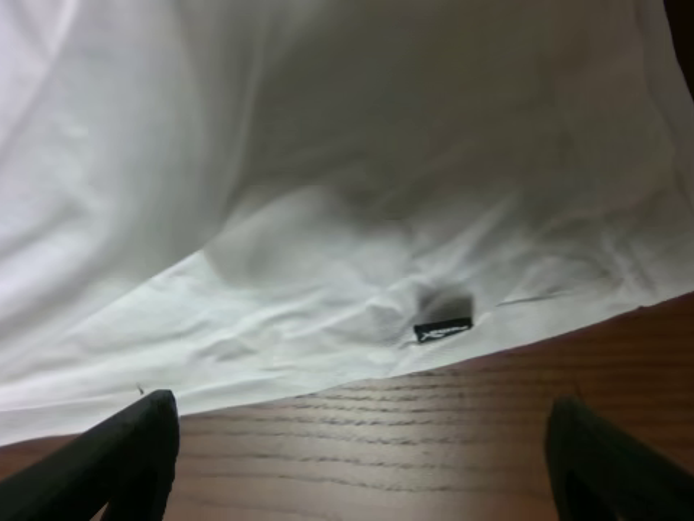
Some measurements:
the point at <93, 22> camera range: 12.9 cm
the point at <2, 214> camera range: 14.8 cm
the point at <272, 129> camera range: 13.4 cm
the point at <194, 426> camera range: 16.5 cm
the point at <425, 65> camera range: 12.5 cm
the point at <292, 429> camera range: 16.2 cm
